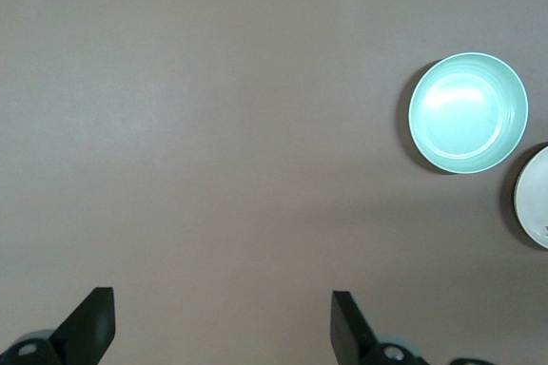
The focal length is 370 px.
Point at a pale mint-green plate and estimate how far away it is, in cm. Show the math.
Location: (468, 108)
Endpoints: (468, 52), (468, 172)
Span in pixels = 172 - 52 = 120 px
Actual span ≈ 19.7 cm
Distance = focal length * actual span / span in pixels = 370 * 19.7 / 120 = 60.7 cm
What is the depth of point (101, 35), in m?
0.611
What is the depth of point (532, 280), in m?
0.659
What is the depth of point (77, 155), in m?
0.632
